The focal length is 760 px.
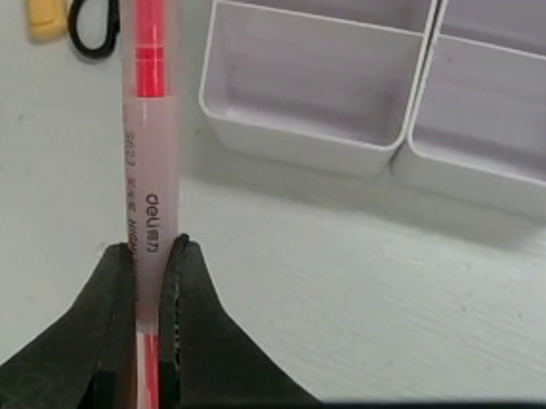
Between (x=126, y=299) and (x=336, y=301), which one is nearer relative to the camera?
(x=126, y=299)

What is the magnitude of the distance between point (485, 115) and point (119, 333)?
333 mm

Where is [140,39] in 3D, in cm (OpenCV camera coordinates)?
(-2.2, -2.8, 12.3)

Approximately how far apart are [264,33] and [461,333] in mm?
180

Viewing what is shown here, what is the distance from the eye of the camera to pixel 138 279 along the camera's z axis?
126mm

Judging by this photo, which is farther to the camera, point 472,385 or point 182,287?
point 472,385

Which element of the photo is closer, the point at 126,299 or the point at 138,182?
the point at 126,299

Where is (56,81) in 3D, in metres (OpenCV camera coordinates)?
(-0.126, -0.071, 0.425)

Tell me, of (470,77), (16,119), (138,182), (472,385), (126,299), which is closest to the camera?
(126,299)

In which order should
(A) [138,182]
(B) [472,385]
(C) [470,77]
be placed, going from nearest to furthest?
(A) [138,182] → (C) [470,77] → (B) [472,385]

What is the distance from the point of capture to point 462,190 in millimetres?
388

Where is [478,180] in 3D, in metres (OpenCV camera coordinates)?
(0.094, -0.012, 0.364)

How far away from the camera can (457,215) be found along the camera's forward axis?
407mm

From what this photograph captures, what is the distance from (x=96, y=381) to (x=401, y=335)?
1.084ft

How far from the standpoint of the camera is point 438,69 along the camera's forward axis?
0.362 metres

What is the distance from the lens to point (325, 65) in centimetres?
37.8

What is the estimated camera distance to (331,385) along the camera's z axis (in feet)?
1.290

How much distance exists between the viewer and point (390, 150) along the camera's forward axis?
1.129 feet

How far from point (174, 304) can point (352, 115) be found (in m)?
0.318

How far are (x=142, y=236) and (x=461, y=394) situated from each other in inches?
11.67

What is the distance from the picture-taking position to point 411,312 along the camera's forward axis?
399 mm

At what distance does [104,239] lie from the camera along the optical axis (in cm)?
40.9

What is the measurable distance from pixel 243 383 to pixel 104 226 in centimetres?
34.1
